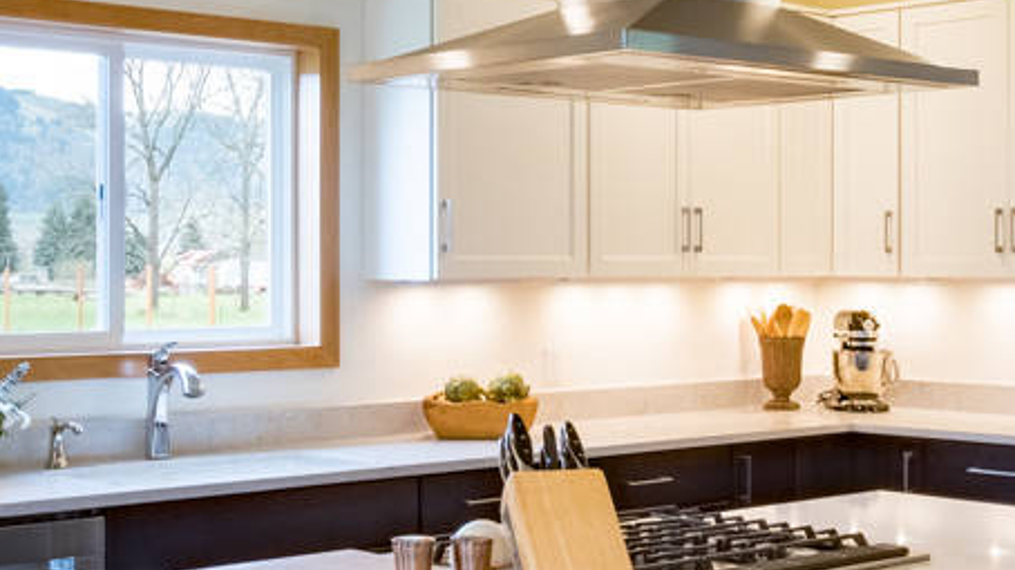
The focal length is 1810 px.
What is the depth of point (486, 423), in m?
5.160
